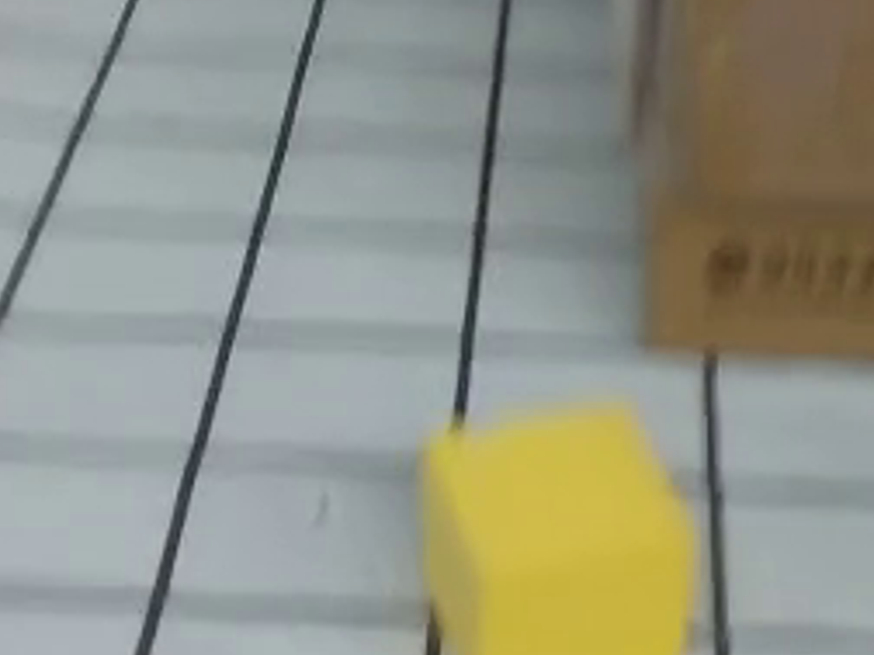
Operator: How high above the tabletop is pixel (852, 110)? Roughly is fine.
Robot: approx. 0.07 meters
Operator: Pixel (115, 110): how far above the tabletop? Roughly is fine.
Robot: approx. 0.00 meters
